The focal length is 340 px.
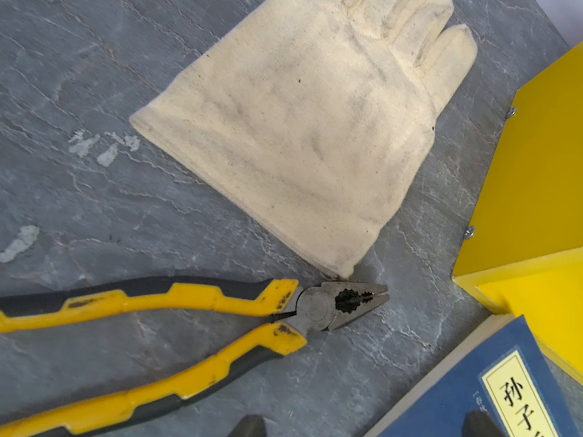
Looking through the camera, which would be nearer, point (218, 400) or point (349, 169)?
point (218, 400)

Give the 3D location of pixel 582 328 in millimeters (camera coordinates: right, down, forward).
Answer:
(228, 80, 223)

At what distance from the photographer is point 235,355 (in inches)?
6.08

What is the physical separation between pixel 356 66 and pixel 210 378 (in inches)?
7.64

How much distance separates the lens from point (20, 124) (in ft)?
0.58

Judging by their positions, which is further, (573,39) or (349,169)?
(573,39)

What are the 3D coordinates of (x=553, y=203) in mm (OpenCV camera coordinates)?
(146, -8, 165)

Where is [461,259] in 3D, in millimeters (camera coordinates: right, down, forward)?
(118, 26, 215)

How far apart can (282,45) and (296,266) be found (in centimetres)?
12.9

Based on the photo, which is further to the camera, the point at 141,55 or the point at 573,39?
the point at 573,39

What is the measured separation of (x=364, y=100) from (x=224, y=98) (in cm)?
8.8

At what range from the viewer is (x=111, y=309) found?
150 millimetres

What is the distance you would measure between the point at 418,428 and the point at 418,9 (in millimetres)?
277

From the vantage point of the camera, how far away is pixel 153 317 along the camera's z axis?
167 mm

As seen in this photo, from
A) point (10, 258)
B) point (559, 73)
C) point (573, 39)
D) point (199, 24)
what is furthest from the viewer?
point (573, 39)

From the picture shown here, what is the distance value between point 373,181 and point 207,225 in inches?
3.92

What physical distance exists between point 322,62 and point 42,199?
162 mm

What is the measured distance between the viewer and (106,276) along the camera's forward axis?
0.17 meters

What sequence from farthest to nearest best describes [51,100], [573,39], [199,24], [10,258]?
[573,39] > [199,24] > [51,100] > [10,258]

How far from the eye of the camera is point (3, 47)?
0.606ft

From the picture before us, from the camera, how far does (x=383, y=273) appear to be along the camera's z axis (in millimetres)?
203

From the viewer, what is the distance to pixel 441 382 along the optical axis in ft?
0.58

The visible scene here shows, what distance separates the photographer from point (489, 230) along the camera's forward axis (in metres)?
0.21
